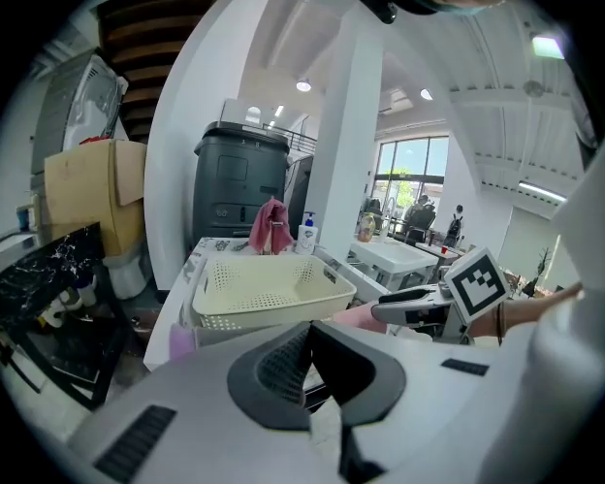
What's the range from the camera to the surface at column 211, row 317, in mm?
The depth is 200 millimetres.
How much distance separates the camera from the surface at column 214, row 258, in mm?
It's roughly 401 millimetres from the lens.
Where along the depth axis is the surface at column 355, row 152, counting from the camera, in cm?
60.2 centimetres.
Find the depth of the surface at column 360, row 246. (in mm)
Somewhere near 742 millimetres.
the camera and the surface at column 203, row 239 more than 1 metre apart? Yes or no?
No
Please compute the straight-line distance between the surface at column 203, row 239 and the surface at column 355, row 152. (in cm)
About 72.7 centimetres apart.
